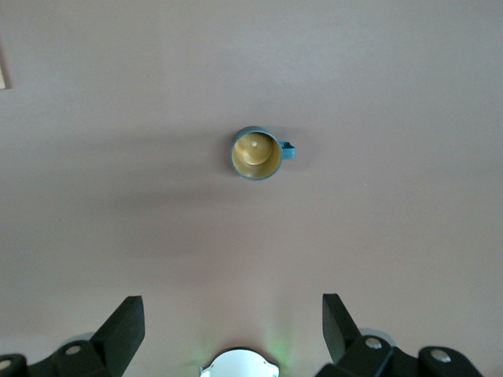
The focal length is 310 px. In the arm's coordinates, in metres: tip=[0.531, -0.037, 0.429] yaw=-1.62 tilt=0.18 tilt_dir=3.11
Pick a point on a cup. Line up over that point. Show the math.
Cup: at (257, 155)
Where the gripper would land: (244, 155)
Gap right in the picture ~ 0.025 m
Gap up in the picture ~ 0.001 m
Picture right, in the arm's axes = (cos(yaw), sin(yaw)) = (cos(-1.62), sin(-1.62)) = (-0.049, -0.999)
Picture up, in the arm's axes = (-sin(yaw), cos(yaw)) = (0.999, -0.049)
Move = gap right * picture right + gap up * picture up = 0.025 * (-0.049, -0.999) + 0.001 * (0.999, -0.049) = (0.000, -0.025) m
Target = tip + move = (0.531, -0.037) + (0.000, -0.025) = (0.531, -0.062) m
Length of the move = sqrt(0.000**2 + (-0.025)**2) = 0.025 m
Already lined up (within 0.02 m)? 0.025 >= 0.02, so no
